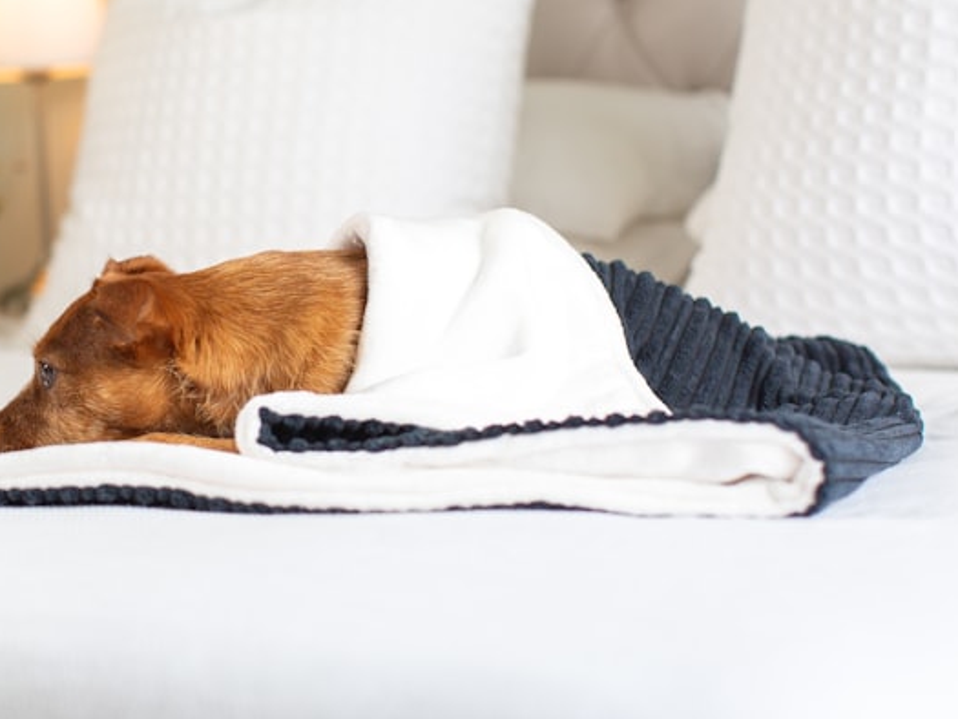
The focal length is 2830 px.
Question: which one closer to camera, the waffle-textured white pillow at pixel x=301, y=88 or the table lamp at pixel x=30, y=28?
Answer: waffle-textured white pillow

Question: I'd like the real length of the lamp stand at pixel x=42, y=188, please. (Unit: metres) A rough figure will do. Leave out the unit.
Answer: 0.3

